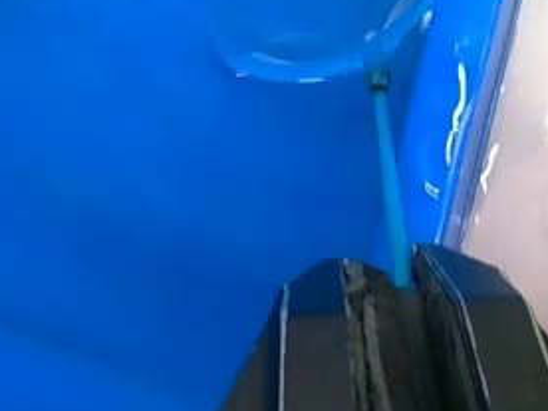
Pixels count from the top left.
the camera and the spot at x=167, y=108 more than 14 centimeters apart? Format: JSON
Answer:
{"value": true}
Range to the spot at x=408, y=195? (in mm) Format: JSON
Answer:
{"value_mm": 125}
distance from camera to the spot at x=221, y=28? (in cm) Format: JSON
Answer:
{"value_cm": 20.0}
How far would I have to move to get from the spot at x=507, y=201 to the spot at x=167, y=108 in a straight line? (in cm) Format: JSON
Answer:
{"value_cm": 8.9}
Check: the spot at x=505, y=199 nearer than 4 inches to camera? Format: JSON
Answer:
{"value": false}
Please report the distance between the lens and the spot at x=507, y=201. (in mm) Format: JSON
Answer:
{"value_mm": 185}
